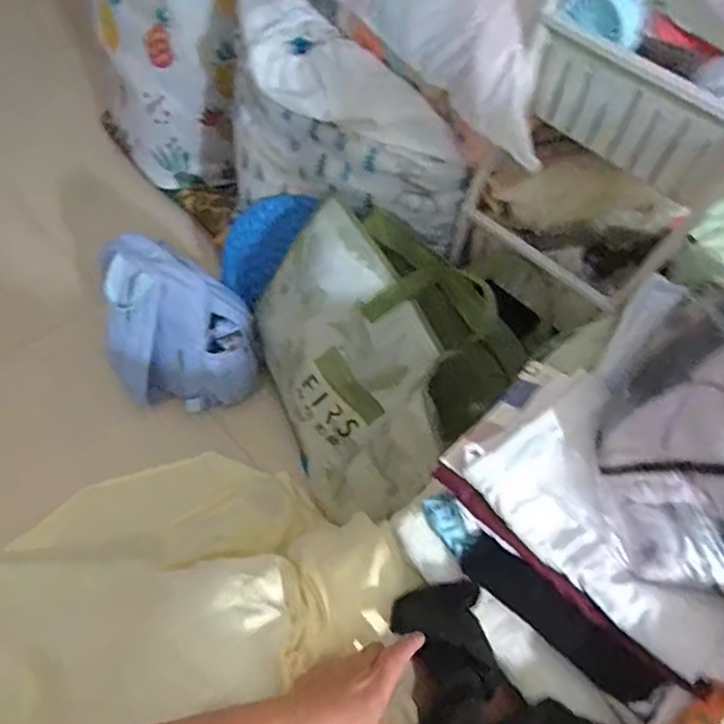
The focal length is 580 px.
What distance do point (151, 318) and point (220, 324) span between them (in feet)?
0.370

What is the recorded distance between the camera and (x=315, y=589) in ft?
1.807

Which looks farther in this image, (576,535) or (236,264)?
(236,264)

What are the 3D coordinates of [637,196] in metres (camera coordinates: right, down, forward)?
(0.387, -0.233, 0.817)

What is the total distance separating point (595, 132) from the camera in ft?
2.162

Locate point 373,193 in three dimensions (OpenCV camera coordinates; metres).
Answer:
(0.016, -0.246, 0.849)

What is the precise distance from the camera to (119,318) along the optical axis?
3.125ft

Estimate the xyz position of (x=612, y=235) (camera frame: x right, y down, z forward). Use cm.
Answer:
(37.6, -19.0, 87.0)

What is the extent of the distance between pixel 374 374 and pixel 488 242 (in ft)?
0.857

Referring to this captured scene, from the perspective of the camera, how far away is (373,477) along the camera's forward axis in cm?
84.7

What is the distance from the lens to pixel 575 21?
595 millimetres

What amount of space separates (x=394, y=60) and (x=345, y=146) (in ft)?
0.419

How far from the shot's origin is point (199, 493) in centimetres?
99.1

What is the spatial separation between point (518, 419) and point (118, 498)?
729 millimetres

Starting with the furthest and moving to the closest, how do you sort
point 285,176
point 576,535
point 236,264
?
point 236,264
point 285,176
point 576,535

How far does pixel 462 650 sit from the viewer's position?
0.516m

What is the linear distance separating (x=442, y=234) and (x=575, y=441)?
0.444 m

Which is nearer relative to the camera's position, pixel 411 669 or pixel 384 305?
pixel 411 669

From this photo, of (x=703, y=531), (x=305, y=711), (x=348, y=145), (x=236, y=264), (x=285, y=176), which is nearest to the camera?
(x=305, y=711)

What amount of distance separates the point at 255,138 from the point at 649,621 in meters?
0.869

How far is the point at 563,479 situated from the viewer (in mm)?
518

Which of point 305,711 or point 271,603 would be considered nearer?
point 305,711

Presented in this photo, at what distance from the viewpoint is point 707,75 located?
1.808 ft
